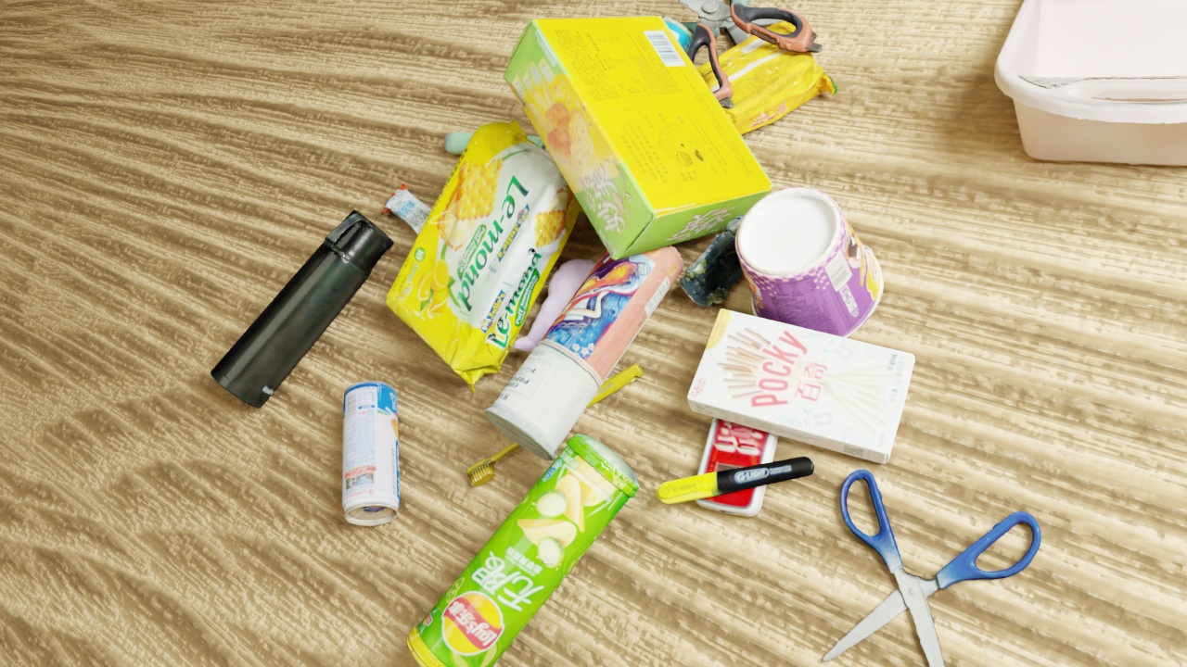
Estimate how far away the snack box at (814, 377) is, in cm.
66.4
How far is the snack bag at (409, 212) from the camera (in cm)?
99.2
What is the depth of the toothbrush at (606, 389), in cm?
77.3
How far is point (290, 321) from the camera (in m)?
0.922
